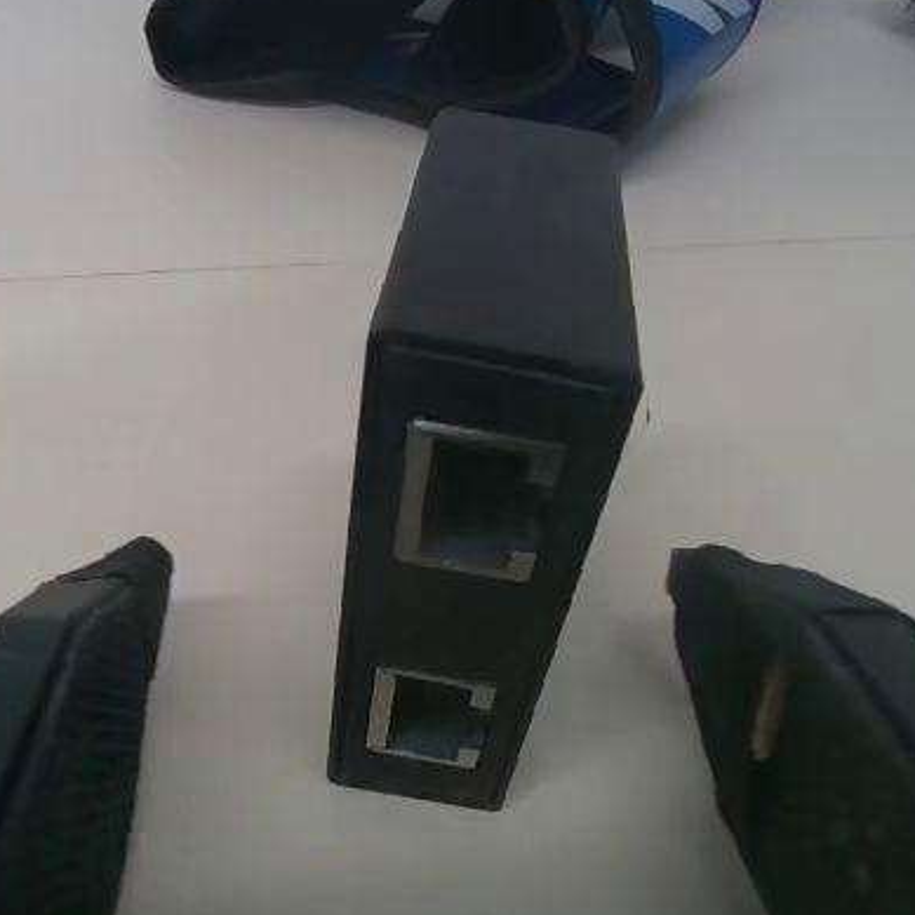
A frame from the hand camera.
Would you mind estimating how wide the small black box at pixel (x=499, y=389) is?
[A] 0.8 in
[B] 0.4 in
A
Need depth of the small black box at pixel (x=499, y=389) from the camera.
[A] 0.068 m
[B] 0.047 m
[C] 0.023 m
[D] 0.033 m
A
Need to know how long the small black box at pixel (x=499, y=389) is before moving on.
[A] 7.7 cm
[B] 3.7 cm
A
